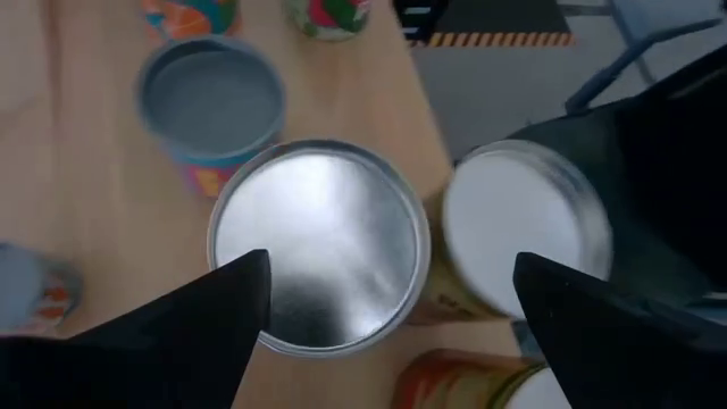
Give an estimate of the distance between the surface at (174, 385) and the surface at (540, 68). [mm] 1725 millimetres
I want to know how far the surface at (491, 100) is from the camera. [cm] Around 137.9 centimetres.
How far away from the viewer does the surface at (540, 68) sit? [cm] Its depth is about 149.6 centimetres.
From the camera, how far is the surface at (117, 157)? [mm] 338 millimetres, roughly.
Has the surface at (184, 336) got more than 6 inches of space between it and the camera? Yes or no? no
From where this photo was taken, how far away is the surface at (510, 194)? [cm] Its depth is about 14.3 centimetres.
